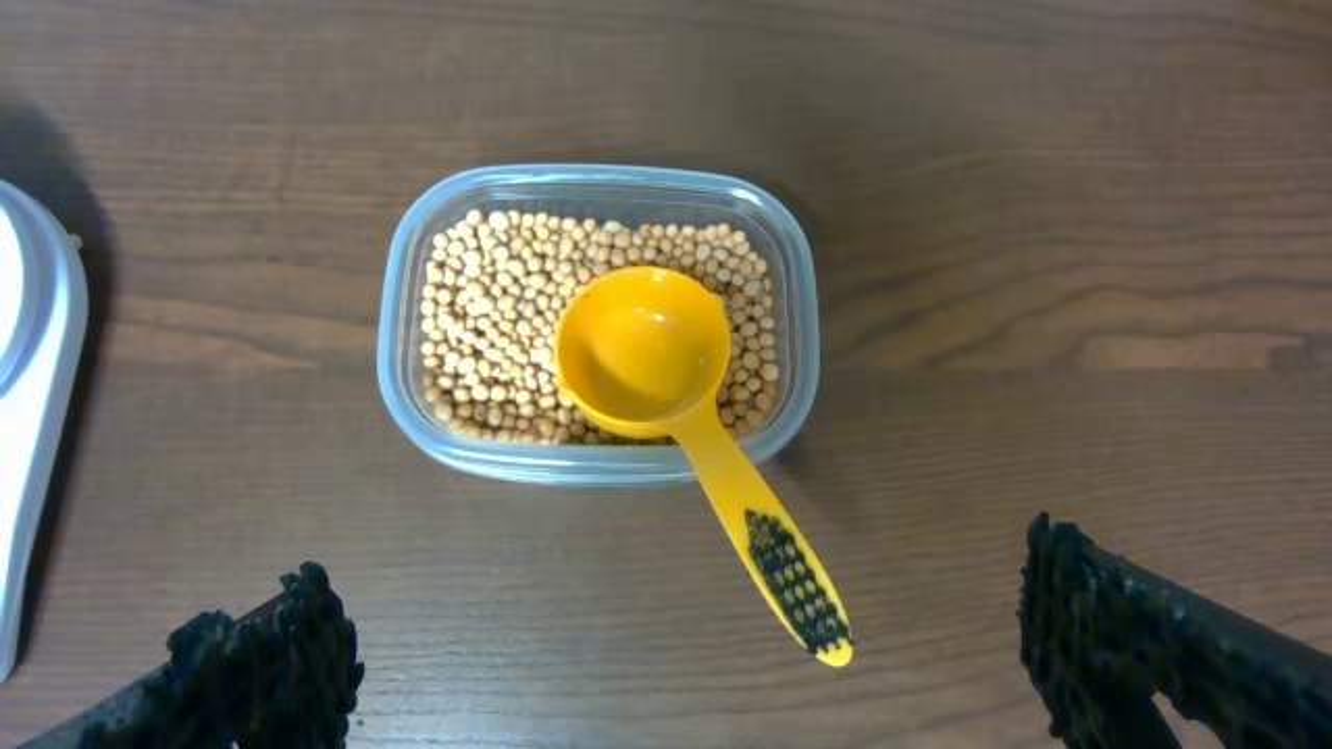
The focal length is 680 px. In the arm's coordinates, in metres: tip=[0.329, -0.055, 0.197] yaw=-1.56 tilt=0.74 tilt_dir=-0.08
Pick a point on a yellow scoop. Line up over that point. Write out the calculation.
Yellow scoop: pixel (646, 329)
Spot straight below the gripper: (621, 598)
Error right in the image ≈ 0.005 m
Error up in the image ≈ 0.102 m
Image right, in the arm's axes = (cos(yaw), sin(yaw)) = (cos(-1.56), sin(-1.56)) = (0.011, -1.000)
Image up, in the arm's axes = (-sin(yaw), cos(yaw)) = (1.000, 0.011)
Move = error right × image right + error up × image up = 0.005 × (0.011, -1.000) + 0.102 × (1.000, 0.011) = (0.102, -0.004) m
Goal = tip + move = (0.329, -0.055) + (0.102, -0.004) = (0.431, -0.059) m
Length of the move = √(0.102² + (-0.004)²) = 0.102 m
Lined up before the move (within 0.02 m)? 0.102 ≥ 0.02, so no
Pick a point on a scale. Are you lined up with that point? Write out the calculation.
Scale: pixel (44, 288)
Spot straight below the gripper: (621, 598)
Error right in the image ≈ -0.247 m
Error up in the image ≈ 0.122 m
Image right, in the arm's axes = (cos(yaw), sin(yaw)) = (cos(-1.56), sin(-1.56)) = (0.011, -1.000)
Image up, in the arm's axes = (-sin(yaw), cos(yaw)) = (1.000, 0.011)
Move = error right × image right + error up × image up = -0.247 × (0.011, -1.000) + 0.122 × (1.000, 0.011) = (0.119, 0.248) m
Goal = tip + move = (0.329, -0.055) + (0.119, 0.248) = (0.448, 0.193) m
Length of the move = √(0.119² + 0.248²) = 0.275 m
Lined up (within 0.02 m)? 0.275 ≥ 0.02, so no
